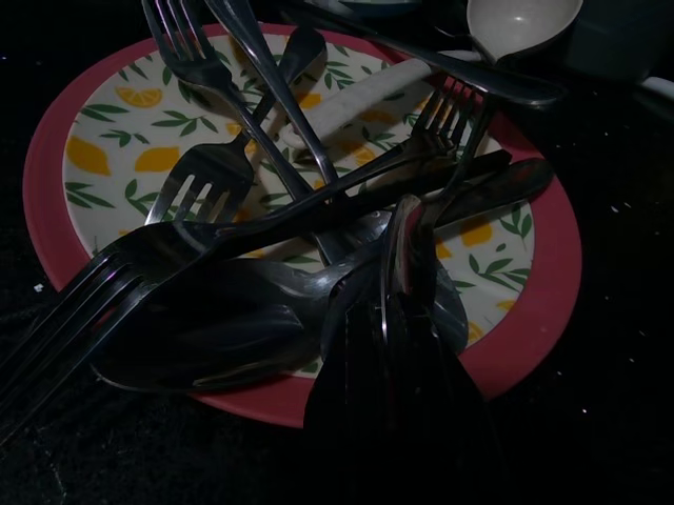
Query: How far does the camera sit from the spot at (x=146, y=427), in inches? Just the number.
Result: 4.8
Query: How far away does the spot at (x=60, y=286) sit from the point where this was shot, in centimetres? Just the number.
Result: 11.9
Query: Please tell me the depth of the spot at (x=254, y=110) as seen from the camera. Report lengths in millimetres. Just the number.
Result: 190
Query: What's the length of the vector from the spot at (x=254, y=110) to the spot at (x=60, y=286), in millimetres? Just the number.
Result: 108
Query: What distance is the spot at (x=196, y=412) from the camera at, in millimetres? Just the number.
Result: 127
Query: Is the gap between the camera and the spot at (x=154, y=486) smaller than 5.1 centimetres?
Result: no
